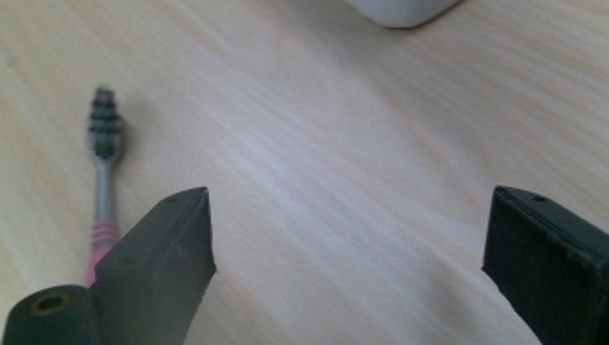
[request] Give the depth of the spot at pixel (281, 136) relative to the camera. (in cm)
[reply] 16 cm
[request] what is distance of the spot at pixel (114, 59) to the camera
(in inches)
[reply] 8 in
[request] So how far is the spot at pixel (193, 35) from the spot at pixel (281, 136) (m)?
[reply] 0.07 m
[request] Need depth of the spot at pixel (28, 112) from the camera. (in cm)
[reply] 19 cm
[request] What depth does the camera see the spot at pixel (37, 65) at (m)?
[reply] 0.20 m
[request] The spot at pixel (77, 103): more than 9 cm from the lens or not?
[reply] yes
